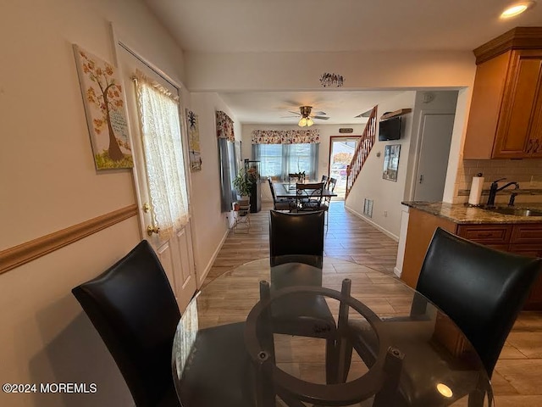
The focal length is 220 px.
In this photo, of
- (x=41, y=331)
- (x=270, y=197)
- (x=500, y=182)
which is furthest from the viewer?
(x=270, y=197)

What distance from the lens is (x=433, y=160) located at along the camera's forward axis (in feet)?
10.8

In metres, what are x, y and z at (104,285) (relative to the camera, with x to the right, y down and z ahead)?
(-0.57, 0.28, 0.74)

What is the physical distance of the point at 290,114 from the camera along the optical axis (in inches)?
196

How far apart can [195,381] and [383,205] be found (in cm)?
407

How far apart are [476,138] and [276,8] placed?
2195mm

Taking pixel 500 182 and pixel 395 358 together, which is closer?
pixel 395 358

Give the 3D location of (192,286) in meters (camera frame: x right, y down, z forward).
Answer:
(-0.83, 0.87, 2.29)

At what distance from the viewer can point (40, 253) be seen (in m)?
0.74

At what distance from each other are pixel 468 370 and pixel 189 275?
2099 millimetres

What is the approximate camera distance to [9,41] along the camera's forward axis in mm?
670

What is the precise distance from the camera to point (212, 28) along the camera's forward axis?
66.1 inches

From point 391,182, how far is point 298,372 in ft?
11.3

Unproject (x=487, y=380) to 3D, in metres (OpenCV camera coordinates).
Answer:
(0.83, 0.68, 0.83)

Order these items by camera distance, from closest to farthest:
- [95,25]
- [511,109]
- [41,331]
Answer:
1. [41,331]
2. [95,25]
3. [511,109]

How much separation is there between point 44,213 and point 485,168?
3.45 metres

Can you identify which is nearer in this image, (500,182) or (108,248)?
(108,248)

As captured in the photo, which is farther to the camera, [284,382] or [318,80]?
[318,80]

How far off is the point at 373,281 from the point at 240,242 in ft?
7.22

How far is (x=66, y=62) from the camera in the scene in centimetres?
86

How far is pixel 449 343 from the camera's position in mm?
1038

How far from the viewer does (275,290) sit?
150cm

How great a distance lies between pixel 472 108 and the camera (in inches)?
84.9
